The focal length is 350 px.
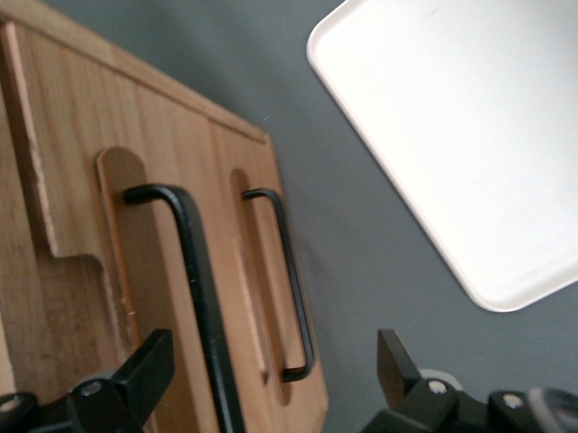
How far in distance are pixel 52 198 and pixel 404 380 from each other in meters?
0.148

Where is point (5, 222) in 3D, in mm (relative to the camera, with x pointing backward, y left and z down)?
(-125, 104, 2)

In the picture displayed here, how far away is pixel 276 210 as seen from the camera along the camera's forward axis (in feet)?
1.031

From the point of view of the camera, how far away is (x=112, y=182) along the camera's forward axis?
17.0 cm

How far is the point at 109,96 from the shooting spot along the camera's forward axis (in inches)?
7.25

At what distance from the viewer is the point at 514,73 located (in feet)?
1.167

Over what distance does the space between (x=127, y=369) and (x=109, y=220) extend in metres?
0.079

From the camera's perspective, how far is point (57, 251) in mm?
136

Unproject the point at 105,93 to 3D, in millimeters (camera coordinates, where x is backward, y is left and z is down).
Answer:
(-182, 99, -65)

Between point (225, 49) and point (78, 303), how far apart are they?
38.7 cm

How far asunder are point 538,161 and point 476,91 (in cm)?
9.6

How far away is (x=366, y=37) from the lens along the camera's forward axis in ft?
1.288

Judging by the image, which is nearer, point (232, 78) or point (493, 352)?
point (493, 352)

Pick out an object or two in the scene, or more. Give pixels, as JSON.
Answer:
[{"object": "thin black wire handle", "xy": [194, 288]}]

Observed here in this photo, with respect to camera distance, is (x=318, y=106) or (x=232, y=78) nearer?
(x=318, y=106)

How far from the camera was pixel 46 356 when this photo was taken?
12.7 cm

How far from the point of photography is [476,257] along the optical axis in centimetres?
37.3

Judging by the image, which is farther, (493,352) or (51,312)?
(493,352)
